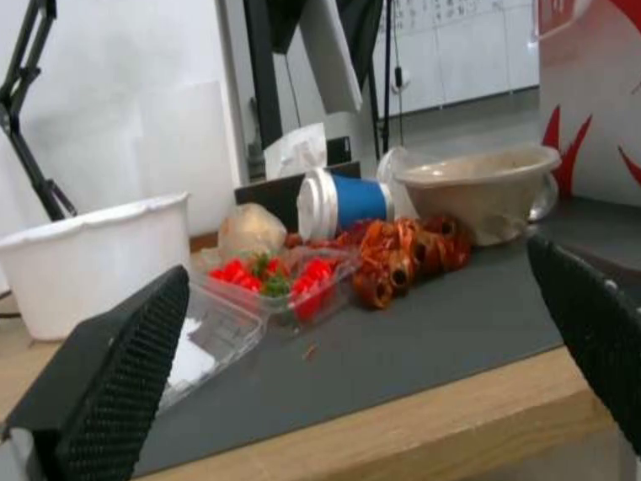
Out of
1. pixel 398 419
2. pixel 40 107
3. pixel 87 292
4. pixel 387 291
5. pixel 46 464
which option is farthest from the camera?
pixel 40 107

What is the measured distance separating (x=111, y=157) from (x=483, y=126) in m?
2.889

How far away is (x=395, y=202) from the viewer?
58.0cm

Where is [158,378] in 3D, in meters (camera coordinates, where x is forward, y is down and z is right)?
(0.101, 0.026, -0.039)

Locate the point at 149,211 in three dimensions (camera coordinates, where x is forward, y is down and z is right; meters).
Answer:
(0.442, -0.023, -0.183)

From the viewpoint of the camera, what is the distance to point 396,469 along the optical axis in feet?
0.642

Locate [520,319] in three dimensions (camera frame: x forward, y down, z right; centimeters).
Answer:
(28.2, 4.1, 13.9)

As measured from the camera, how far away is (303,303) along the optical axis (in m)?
0.328

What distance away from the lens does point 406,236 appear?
0.420 meters

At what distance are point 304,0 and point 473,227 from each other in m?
0.840

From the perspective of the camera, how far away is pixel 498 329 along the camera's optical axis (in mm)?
273

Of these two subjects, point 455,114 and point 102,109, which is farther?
point 455,114

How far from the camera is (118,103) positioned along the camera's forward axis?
2.475ft

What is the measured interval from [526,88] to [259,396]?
3.024 m

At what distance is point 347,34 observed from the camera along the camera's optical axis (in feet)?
4.366

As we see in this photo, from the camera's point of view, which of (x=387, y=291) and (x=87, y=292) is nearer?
(x=387, y=291)

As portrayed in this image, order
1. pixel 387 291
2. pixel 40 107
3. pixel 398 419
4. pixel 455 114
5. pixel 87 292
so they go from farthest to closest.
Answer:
pixel 455 114 → pixel 40 107 → pixel 87 292 → pixel 387 291 → pixel 398 419

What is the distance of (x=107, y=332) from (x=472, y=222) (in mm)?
395

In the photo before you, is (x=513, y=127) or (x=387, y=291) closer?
(x=387, y=291)

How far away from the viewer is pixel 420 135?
302.8 cm

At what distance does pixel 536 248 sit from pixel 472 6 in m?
2.913

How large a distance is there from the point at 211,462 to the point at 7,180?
753 mm

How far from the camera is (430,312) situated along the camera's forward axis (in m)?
0.320
